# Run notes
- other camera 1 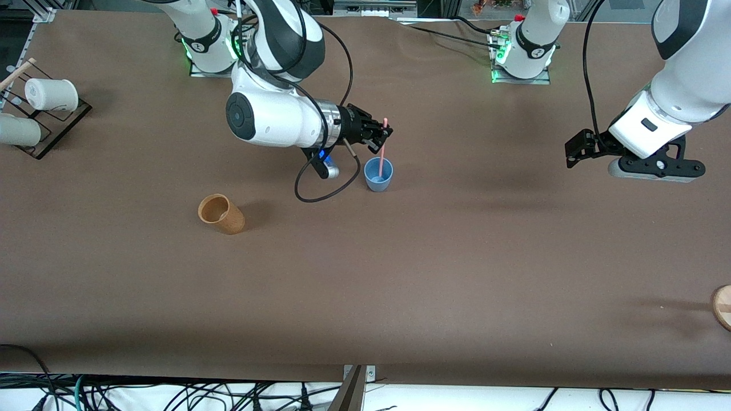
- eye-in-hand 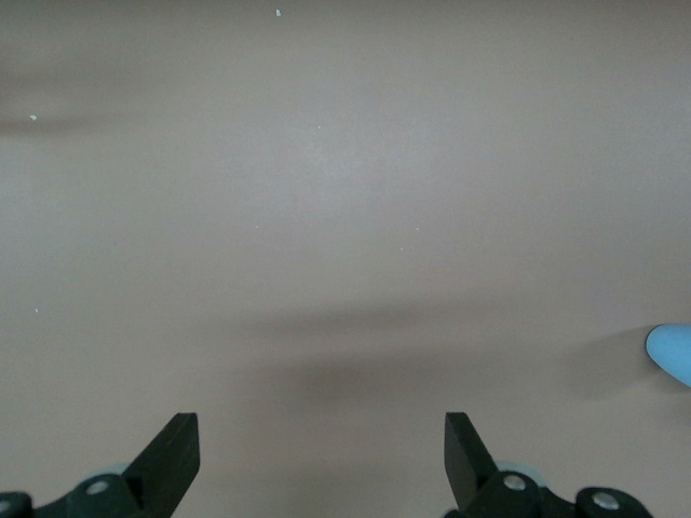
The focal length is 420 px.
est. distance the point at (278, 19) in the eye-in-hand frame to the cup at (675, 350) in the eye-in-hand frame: 61 centimetres
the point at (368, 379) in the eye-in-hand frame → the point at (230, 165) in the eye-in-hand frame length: 32 centimetres
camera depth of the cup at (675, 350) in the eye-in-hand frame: 48 centimetres
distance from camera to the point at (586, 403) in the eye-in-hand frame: 55 centimetres
